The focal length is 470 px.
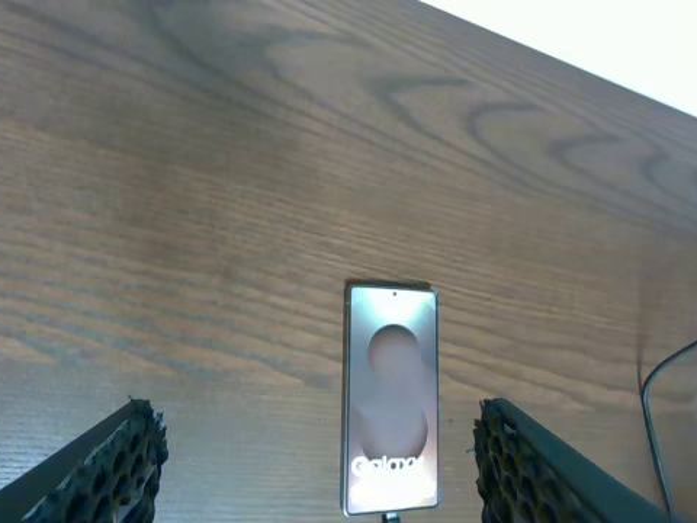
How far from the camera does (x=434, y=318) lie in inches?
14.89

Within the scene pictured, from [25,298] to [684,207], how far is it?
25.42 inches

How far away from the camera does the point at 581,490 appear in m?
0.07

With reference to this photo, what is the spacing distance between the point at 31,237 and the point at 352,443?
0.824ft

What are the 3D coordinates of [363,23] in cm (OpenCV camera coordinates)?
(1.2, -20.3, 40.5)

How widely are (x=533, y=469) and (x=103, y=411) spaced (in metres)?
0.27

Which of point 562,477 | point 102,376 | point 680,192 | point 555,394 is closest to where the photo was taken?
point 562,477

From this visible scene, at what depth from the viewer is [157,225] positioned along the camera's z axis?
30.6cm

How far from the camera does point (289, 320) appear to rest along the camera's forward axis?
33.6 centimetres

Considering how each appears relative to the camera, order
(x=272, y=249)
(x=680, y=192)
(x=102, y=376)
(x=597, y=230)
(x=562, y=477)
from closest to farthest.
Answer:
(x=562, y=477)
(x=102, y=376)
(x=272, y=249)
(x=597, y=230)
(x=680, y=192)

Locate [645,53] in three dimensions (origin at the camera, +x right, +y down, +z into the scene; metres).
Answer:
(0.298, -0.211, 0.499)

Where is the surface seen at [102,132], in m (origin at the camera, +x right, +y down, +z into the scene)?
(-0.163, -0.085, 0.299)

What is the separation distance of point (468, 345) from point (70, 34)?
0.38 meters

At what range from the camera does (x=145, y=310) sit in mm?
295

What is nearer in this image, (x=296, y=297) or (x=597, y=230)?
(x=296, y=297)

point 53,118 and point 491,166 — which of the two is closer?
point 53,118

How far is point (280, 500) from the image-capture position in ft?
1.03

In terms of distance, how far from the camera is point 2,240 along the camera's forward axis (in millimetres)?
265

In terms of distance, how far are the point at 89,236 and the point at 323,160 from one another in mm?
177

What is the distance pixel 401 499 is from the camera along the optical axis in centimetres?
34.5

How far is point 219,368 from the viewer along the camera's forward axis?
1.017ft

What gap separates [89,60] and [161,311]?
0.579 feet
